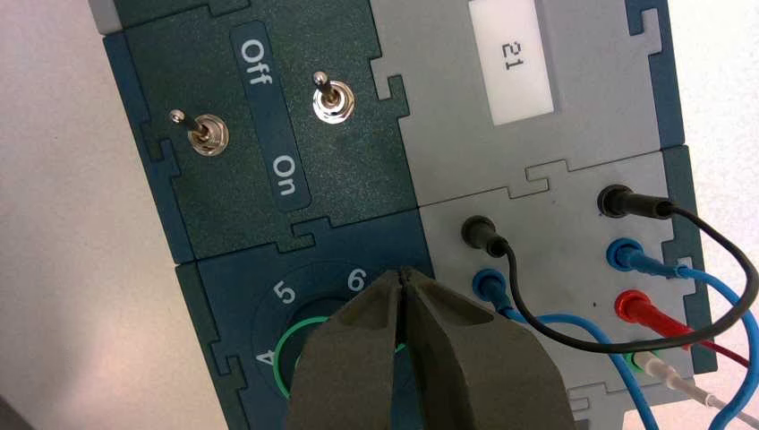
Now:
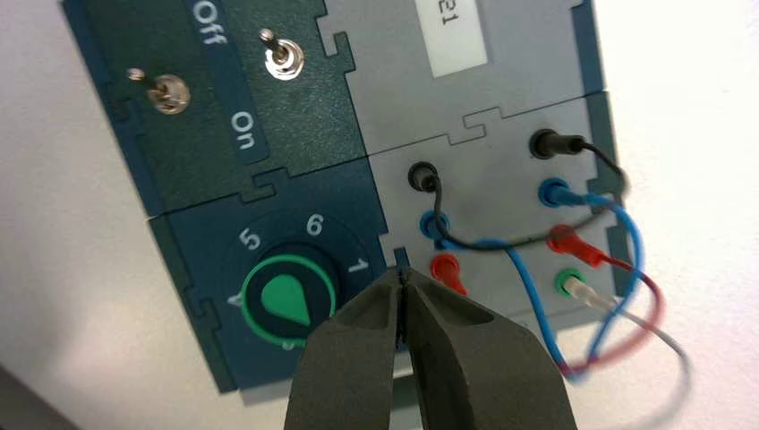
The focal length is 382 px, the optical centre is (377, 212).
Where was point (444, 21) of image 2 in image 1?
[507, 66]
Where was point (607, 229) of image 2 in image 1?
[683, 297]
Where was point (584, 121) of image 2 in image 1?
[661, 177]
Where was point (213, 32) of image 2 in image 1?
[259, 72]
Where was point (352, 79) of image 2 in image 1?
[405, 125]
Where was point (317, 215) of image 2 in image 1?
[359, 270]
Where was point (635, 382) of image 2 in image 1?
out of view
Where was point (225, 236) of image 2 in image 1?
[258, 287]
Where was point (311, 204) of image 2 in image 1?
[353, 258]
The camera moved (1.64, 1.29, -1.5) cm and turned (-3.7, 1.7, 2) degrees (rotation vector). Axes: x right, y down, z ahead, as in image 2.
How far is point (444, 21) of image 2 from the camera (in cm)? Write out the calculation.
Same point in image 1: (507, 66)
Lens distortion: small
Corrected for the turn = (507, 66) rotated by (3.7, -1.7, -2) degrees = (492, 34)
Shift in x = 492 - 444 = 48 px
Pixels from centre = 492 - 377 = 115 px
Depth = (focal length × move right - pixels from centre × move ahead) / shift = (382 × 1.64 - 115 × (-1.5)) / 48 = (626.48 - (-172.5)) / 48 = 798.98 / 48 = 16.6 cm
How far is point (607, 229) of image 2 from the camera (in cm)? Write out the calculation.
Same point in image 1: (683, 297)
Lens distortion: small
Corrected for the turn = (683, 297) rotated by (3.7, -1.7, -2) degrees = (664, 260)
Shift in x = 664 - 607 = 57 px
Pixels from centre = 664 - 377 = 287 px
Depth = (focal length × move right - pixels from centre × move ahead) / shift = (382 × 1.64 - 287 × (-1.5)) / 57 = (626.48 - (-430.5)) / 57 = 1056.98 / 57 = 18.5 cm
